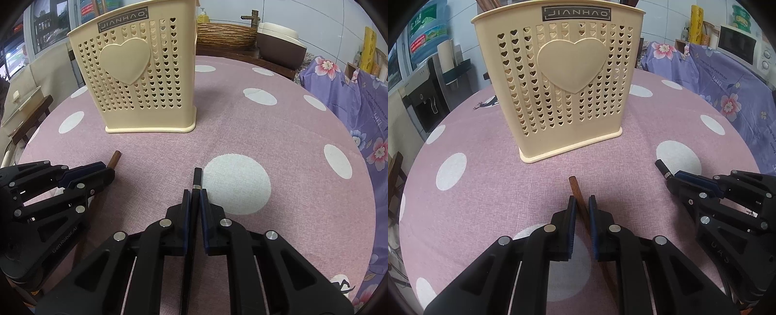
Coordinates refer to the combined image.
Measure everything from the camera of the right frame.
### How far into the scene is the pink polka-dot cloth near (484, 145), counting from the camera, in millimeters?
185mm

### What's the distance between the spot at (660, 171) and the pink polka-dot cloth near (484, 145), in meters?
0.24m

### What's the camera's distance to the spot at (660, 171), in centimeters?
15cm

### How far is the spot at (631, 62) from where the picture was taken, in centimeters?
11cm

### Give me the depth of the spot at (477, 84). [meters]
0.64m

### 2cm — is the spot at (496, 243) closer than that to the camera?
no

